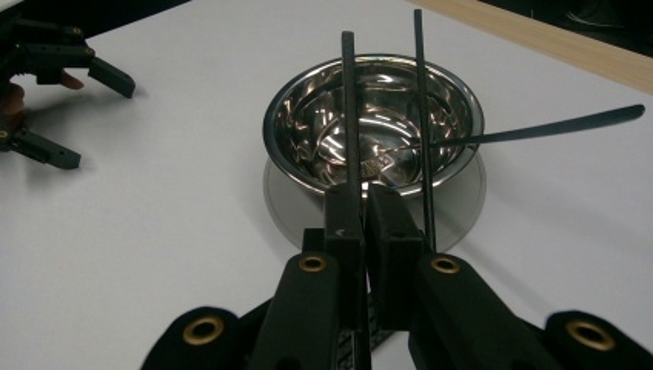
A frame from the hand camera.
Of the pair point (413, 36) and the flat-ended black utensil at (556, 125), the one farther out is point (413, 36).
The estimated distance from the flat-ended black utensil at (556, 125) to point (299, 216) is 15 centimetres.
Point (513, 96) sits 29 centimetres from the camera.
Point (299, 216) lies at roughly 23 centimetres from the camera.
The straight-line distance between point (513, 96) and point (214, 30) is 35 centimetres.
